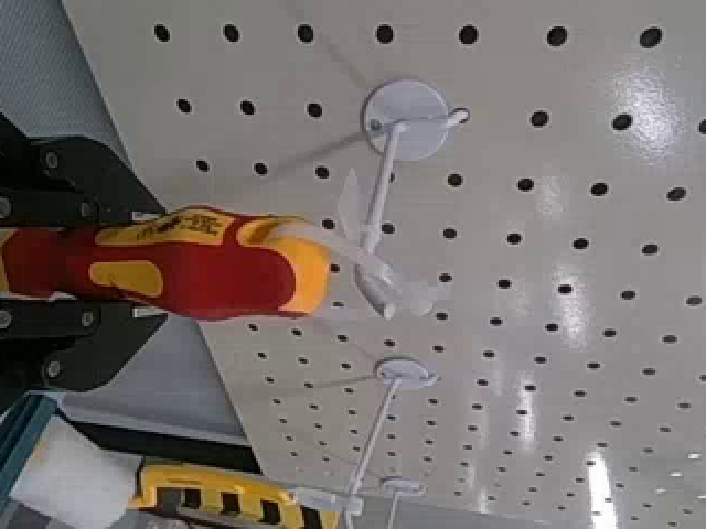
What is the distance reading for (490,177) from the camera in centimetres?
19.7

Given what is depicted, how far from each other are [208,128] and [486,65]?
118mm

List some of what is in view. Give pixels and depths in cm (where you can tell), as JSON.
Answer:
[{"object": "hook", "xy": [387, 166], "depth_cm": 16.0}, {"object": "handle", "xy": [177, 263]}]

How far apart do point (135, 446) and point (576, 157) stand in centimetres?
52.9

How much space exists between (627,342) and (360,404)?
176 mm

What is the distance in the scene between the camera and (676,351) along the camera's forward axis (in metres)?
0.24

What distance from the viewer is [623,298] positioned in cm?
22.7

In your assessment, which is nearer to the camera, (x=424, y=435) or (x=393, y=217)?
(x=393, y=217)

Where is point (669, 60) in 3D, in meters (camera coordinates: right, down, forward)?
(0.104, -0.067, 0.155)

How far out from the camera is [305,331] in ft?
0.96

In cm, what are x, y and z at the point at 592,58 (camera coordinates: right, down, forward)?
(8.0, -7.0, 15.9)

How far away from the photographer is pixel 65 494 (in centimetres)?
26.0

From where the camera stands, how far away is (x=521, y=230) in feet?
0.69

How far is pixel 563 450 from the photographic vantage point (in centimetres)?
33.1

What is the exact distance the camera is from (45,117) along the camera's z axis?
0.852ft

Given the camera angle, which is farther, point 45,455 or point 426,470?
point 426,470

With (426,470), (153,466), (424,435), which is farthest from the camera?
(426,470)

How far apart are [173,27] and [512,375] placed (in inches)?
9.75
